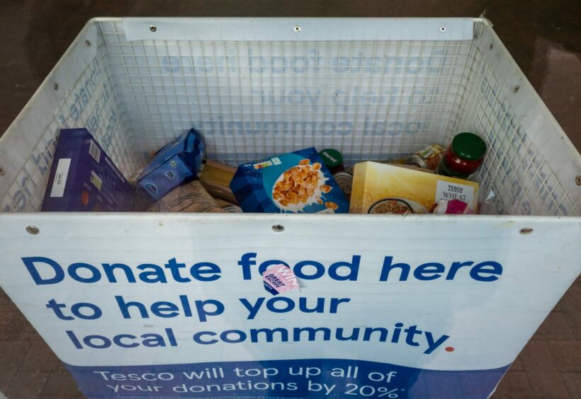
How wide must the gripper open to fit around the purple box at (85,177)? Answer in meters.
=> Probably around 0.148 metres.
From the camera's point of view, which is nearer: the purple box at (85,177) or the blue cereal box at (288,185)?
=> The purple box, I think.
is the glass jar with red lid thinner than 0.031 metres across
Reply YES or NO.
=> NO
